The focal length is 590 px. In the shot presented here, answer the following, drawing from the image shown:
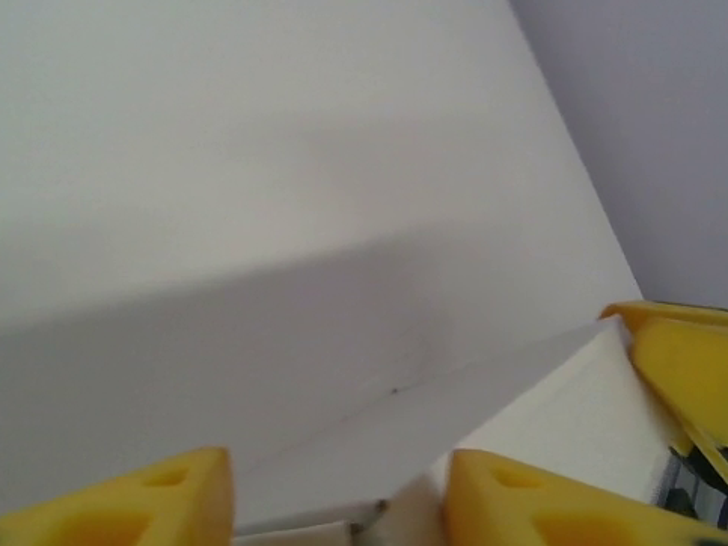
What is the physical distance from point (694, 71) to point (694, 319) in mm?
466

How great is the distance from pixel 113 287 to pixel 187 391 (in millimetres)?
39

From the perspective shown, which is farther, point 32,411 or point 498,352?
point 498,352

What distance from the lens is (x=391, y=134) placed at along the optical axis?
0.322 meters

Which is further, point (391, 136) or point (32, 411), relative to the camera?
point (391, 136)

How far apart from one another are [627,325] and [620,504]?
0.149 m

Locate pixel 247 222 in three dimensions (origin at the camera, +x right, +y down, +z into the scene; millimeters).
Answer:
(-44, -19, 221)

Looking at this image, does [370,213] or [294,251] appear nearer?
[294,251]

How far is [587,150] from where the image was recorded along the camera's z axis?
65.2 cm

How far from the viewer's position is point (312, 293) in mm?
235

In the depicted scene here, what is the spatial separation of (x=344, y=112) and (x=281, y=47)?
44 millimetres

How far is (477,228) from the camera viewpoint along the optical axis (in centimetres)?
36.3

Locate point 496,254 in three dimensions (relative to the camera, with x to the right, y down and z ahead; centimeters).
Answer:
(8.3, -1.2, 37.4)

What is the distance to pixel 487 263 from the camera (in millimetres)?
358

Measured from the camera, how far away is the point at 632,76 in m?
0.611

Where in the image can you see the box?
(376, 448)

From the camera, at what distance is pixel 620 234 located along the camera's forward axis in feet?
2.163

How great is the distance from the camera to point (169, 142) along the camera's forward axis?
204 mm
